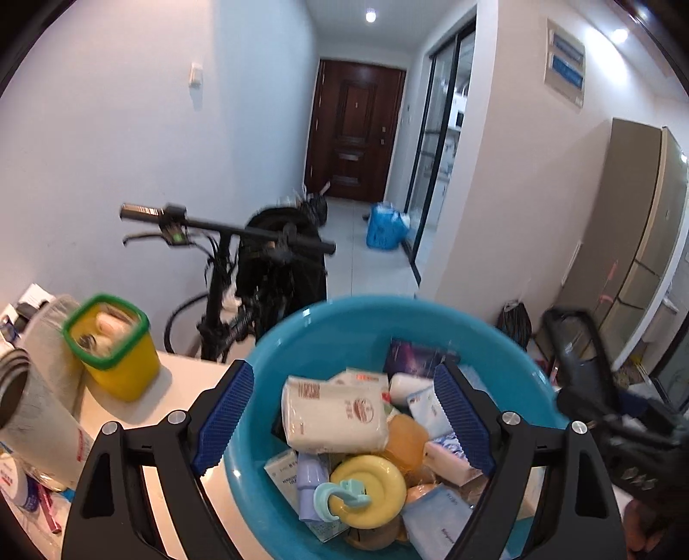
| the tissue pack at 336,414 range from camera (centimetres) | 16.9 |
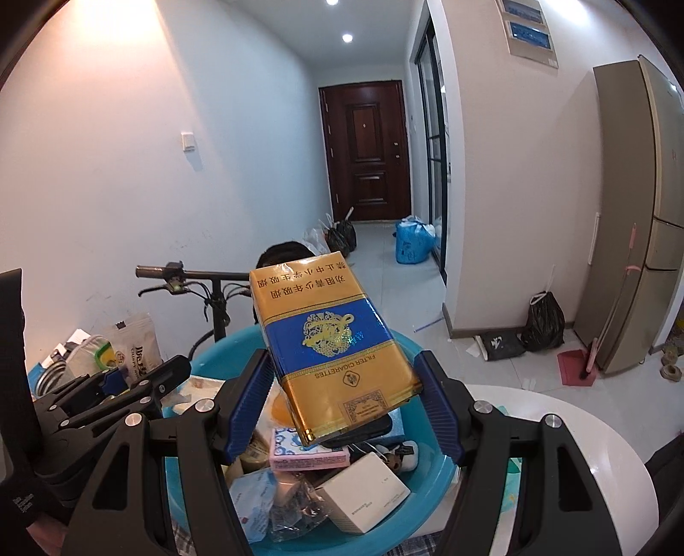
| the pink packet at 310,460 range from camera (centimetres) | 18.7 |
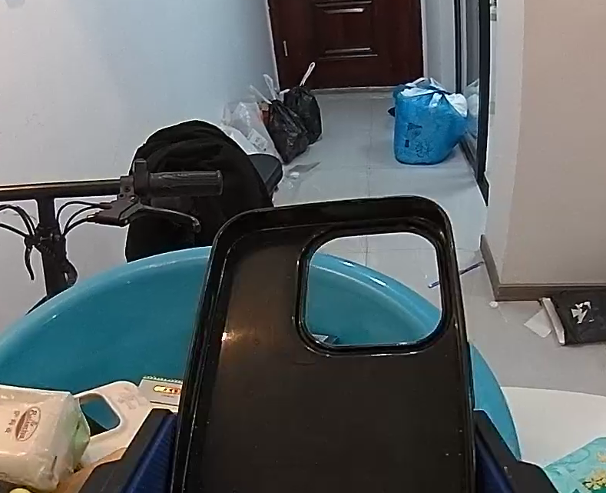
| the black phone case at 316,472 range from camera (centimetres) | 9.6 |
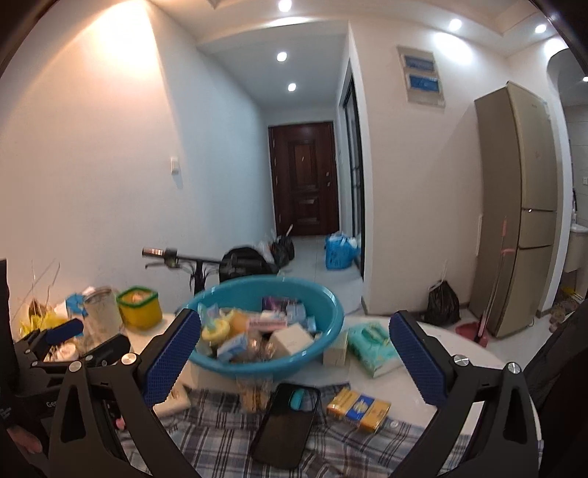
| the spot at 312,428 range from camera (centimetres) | 24.3 |
